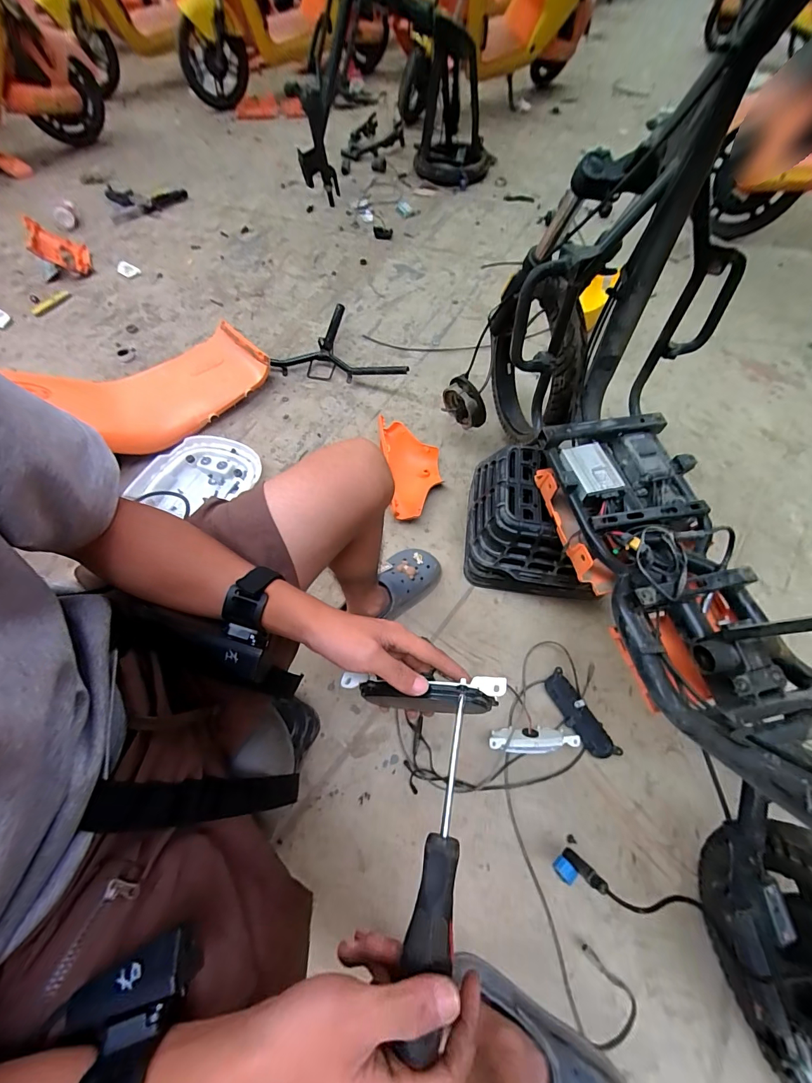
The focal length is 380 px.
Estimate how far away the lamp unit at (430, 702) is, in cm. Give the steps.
Opposite edges: (343, 688), (506, 691)
Physical size ≈ 15.1 cm
Size in the image = √((506 − 343)² + (691 − 688)²) = 163 px
Distance from the camera = focal length × physical size / size in the image = 380 × 15.1 / 163 = 35.2 cm
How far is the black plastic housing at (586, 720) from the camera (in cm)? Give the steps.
Opposite edges: (548, 676), (608, 757)
Physical size ≈ 18.7 cm
Size in the image = √((608 − 548)² + (757 − 676)²) = 101 px
Distance from the camera = focal length × physical size / size in the image = 380 × 18.7 / 101 = 70.4 cm
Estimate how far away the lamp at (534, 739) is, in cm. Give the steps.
Opposite edges: (488, 740), (581, 743)
Physical size ≈ 16.5 cm
Size in the image = √((581 − 488)² + (743 − 740)²) = 93 px
Distance from the camera = focal length × physical size / size in the image = 380 × 16.5 / 93 = 67.4 cm
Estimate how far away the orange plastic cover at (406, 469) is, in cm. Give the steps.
Opposite edges: (397, 421), (413, 520)
Physical size ≈ 25.2 cm
Size in the image = √((413 − 397)² + (520 − 421)²) = 100 px
Distance from the camera = focal length × physical size / size in the image = 380 × 25.2 / 100 = 95.8 cm
